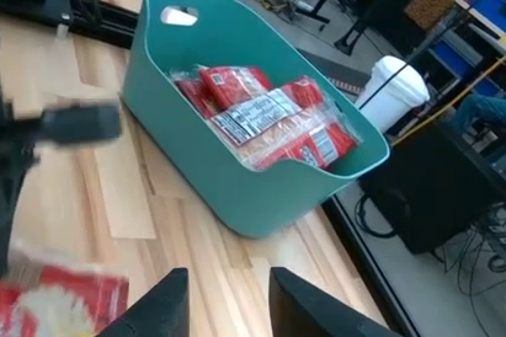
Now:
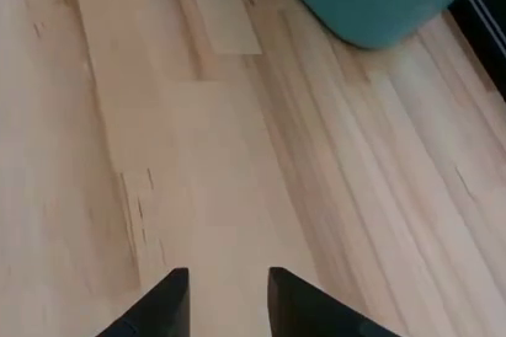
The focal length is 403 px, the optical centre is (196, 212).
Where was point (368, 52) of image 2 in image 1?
[251, 239]
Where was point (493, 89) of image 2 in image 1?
[355, 273]
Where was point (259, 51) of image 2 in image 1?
[153, 235]
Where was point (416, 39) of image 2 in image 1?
[293, 229]
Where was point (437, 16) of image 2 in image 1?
[311, 211]
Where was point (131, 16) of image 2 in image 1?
[36, 198]
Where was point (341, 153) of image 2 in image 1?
[222, 336]
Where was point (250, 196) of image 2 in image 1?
out of view
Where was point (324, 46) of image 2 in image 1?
[213, 232]
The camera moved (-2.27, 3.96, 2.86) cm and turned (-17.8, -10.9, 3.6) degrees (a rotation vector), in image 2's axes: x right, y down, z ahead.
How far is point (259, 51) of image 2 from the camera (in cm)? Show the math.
Same point in image 1: (153, 235)
Lens distortion: small
Corrected for the turn = (153, 235) rotated by (17.8, 10.9, -3.6) degrees = (228, 108)
Shift in y = 108 − 51 = 57 px
Pixels from centre = 108 − 212 = -104 px
Depth = (focal length × move down − pixels from centre × move ahead) ÷ shift = (403 × 3.96 − (-104) × 2.86) ÷ 57 = (1595.88 − (-297.44)) ÷ 57 = 1893.32 ÷ 57 = 33.2 cm
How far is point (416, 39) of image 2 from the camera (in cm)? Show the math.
Same point in image 1: (293, 229)
Lens distortion: small
Corrected for the turn = (293, 229) rotated by (17.8, 10.9, -3.6) degrees = (382, 88)
Shift in y = 88 − 39 = 49 px
Pixels from centre = 88 − 212 = -124 px
Depth = (focal length × move down − pixels from centre × move ahead) ÷ shift = (403 × 3.96 − (-124) × 2.86) ÷ 49 = (1595.88 − (-354.64)) ÷ 49 = 1950.52 ÷ 49 = 39.8 cm
